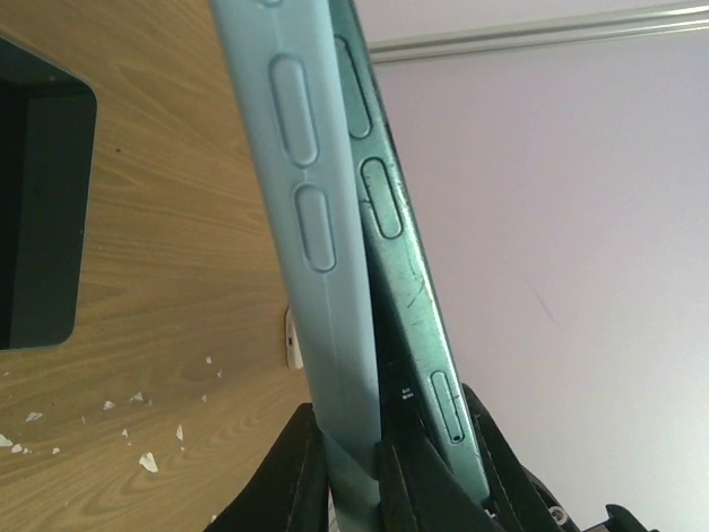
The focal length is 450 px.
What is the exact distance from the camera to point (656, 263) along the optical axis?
2.092ft

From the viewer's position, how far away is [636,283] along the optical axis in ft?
2.12

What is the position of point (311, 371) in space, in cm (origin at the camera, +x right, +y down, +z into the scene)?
(-0.7, 1.7, 7.0)

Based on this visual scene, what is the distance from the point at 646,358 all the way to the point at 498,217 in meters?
0.29

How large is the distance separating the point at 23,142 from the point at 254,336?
27.8 centimetres

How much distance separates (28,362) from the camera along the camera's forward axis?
227mm

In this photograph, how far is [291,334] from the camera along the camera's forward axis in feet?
1.70

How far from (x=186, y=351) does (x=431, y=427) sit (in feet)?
1.00

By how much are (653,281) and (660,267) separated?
0.072 ft

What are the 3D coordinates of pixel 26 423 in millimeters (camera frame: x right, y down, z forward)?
(-171, 82, 226)

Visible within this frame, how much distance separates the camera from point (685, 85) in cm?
63.2

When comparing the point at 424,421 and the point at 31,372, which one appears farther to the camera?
the point at 31,372

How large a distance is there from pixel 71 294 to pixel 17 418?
0.219 ft

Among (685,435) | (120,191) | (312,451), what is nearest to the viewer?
(312,451)

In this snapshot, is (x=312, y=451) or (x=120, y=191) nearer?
(x=312, y=451)

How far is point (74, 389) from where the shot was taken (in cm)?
25.2

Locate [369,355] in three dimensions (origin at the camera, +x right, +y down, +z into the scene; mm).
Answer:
(2, 14, 70)

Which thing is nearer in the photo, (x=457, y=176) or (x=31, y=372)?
(x=31, y=372)

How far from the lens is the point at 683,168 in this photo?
63.1cm

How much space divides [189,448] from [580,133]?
0.67 meters

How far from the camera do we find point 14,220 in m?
0.21

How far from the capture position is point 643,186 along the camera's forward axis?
0.65m

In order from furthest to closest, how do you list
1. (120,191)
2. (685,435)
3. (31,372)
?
(685,435)
(120,191)
(31,372)
